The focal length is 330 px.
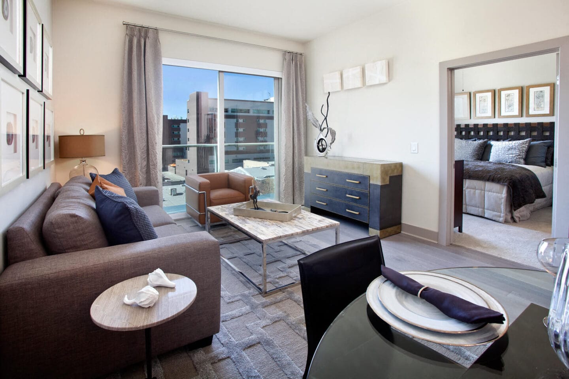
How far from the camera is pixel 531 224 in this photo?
436cm

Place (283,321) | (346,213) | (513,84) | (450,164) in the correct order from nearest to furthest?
(283,321) < (450,164) < (346,213) < (513,84)

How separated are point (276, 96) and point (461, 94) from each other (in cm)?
381

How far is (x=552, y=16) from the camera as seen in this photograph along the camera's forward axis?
107 inches

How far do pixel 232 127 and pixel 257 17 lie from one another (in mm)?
1619

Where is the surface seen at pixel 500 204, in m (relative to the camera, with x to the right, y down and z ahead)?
(2.90, 0.20, 4.43)

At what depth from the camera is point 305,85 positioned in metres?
5.57

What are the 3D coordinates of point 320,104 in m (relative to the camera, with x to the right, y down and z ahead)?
(0.58, -1.39, 5.36)

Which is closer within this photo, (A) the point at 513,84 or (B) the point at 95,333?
(B) the point at 95,333

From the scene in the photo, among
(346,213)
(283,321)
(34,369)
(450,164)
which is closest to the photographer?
(34,369)

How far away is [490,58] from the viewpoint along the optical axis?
10.2 ft

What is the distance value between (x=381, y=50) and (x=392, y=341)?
13.2ft

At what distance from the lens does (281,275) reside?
2.86 m

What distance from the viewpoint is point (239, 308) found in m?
2.35

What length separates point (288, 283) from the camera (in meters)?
2.70

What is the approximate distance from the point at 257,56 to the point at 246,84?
0.46 meters

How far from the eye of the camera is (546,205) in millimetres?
5227

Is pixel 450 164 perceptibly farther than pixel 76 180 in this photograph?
Yes

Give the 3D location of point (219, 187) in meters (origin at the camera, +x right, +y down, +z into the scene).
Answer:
(-0.93, -0.03, 4.73)

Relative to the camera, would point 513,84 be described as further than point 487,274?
Yes

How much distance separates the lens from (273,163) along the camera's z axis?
5.66 metres

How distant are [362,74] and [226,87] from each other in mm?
2037

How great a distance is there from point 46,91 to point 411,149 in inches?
149
